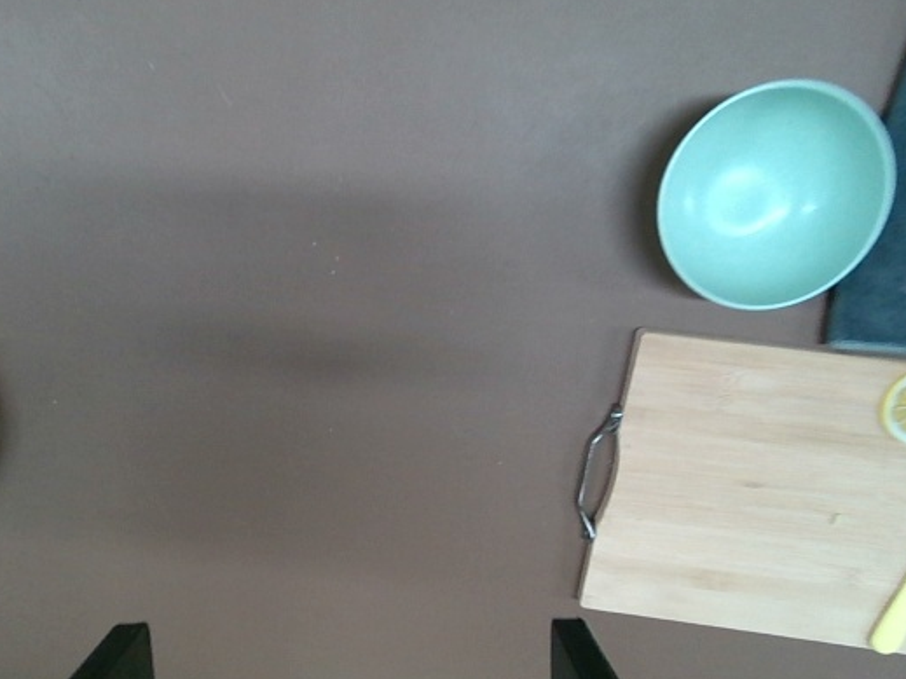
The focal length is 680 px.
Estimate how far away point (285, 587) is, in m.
0.592
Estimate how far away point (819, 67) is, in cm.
42.3
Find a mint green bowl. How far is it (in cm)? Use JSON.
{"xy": [775, 194], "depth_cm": 43.7}
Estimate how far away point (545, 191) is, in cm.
46.3
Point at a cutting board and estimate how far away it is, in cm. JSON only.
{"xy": [768, 512], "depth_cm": 51.2}
